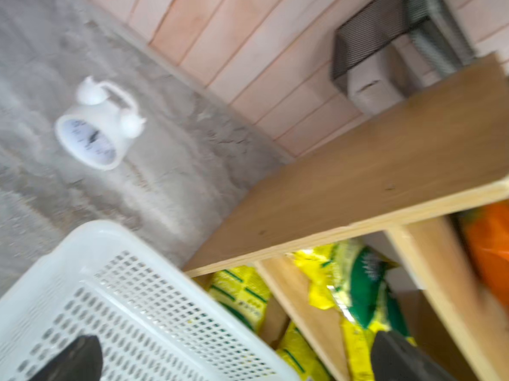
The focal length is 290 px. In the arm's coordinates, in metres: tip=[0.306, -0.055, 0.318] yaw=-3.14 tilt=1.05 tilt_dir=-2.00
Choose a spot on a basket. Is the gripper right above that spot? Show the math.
Basket: at (144, 317)
Going straight down, the gripper lands at: (73, 328)
Error right in the picture ≈ 0.079 m
Error up in the picture ≈ 0.011 m
Picture right, in the arm's axes = (cos(yaw), sin(yaw)) = (cos(-3.14), sin(-3.14)) = (-1.000, -0.002)
Picture up, in the arm's axes = (-sin(yaw), cos(yaw)) = (0.002, -1.000)
Move = error right · picture right + error up · picture up = 0.079 · (-1.000, -0.002) + 0.011 · (0.002, -1.000) = (-0.079, -0.011) m
Goal = tip + move = (0.306, -0.055) + (-0.079, -0.011) = (0.227, -0.066) m
Distance to move = √((-0.079)² + (-0.011)²) = 0.080 m
Lined up (within 0.02 m)? 0.080 ≥ 0.02, so no
